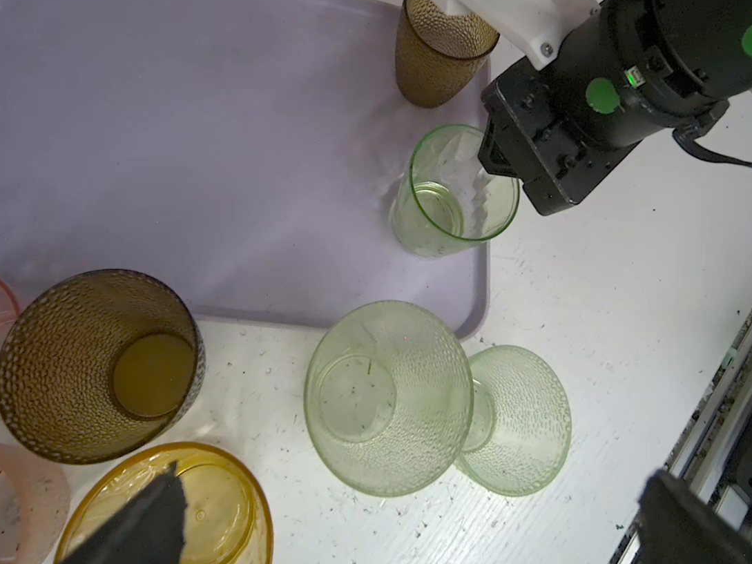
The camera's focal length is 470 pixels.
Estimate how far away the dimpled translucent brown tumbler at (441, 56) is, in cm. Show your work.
Physical size ≈ 6.3 cm
Endpoints: (397, 27), (472, 77)
Apparent size = √((472 − 397)² + (77 − 27)²) = 90 px
Depth = focal length × physical size ÷ apparent size = 470 × 6.3 ÷ 90 = 32.9 cm
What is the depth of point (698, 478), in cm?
36.1
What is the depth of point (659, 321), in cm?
39.6
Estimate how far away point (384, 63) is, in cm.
40.2
